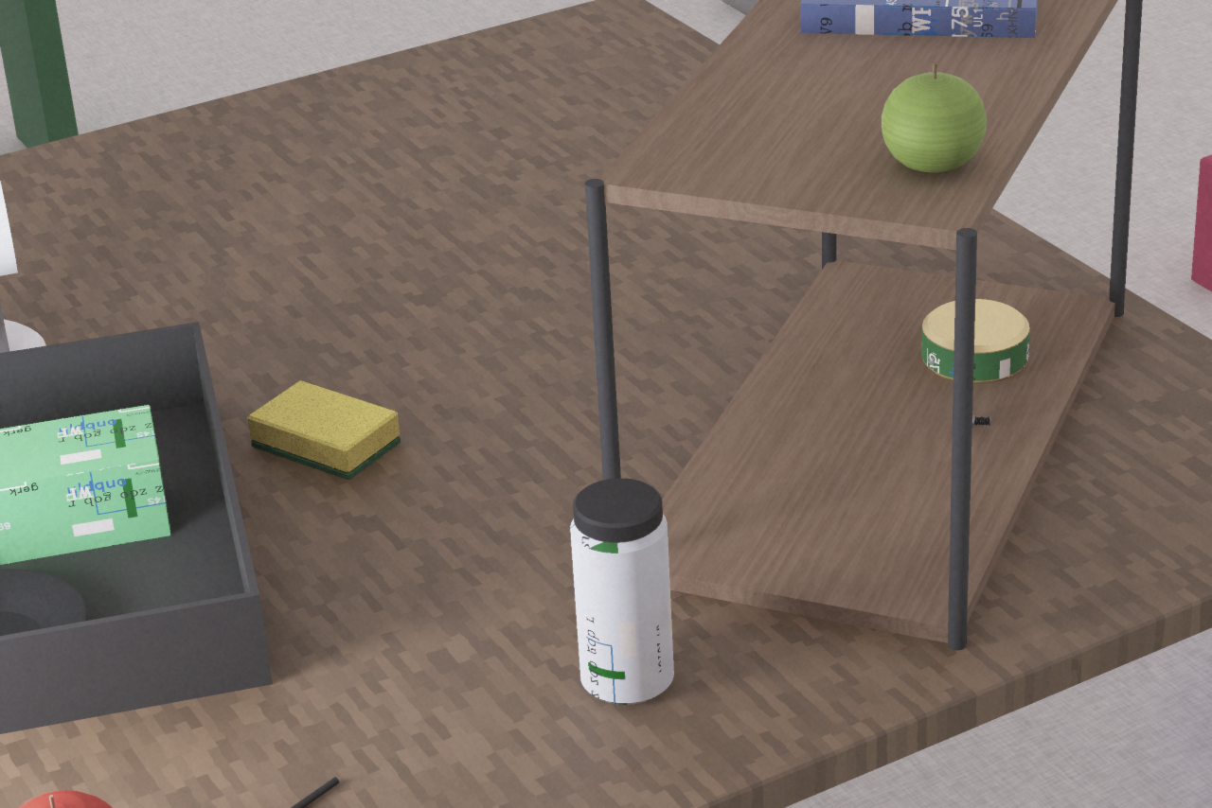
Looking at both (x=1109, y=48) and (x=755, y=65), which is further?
(x=1109, y=48)

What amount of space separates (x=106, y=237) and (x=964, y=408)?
1006 mm

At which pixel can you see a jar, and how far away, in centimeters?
[622,590], 166.5 centimeters

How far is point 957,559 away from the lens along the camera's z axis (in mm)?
1715

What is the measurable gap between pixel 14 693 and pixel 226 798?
172 millimetres

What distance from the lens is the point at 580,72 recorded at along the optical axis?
2638mm

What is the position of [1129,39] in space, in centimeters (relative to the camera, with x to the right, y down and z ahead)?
(41.2, -28.7, 201.4)

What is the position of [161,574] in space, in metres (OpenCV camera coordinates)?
(-0.326, 0.125, 1.877)

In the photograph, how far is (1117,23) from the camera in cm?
482.7

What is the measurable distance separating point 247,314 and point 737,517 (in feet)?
1.814

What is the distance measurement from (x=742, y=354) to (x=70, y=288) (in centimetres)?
61.6

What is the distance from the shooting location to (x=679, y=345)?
2.136 m

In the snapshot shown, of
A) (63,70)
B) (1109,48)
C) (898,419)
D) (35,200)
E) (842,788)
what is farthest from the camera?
(1109,48)

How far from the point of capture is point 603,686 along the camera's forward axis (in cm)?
170.9

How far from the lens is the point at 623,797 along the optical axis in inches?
64.45

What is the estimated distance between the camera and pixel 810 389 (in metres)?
2.038

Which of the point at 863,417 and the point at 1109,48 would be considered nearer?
the point at 863,417

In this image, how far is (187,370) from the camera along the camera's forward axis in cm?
207.0
